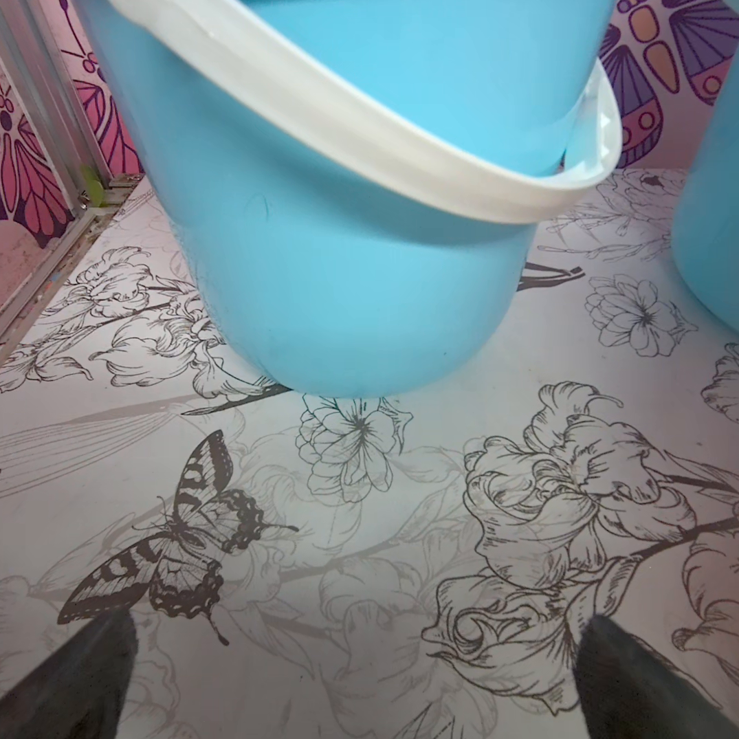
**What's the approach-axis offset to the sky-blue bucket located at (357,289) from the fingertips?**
~9.3 centimeters

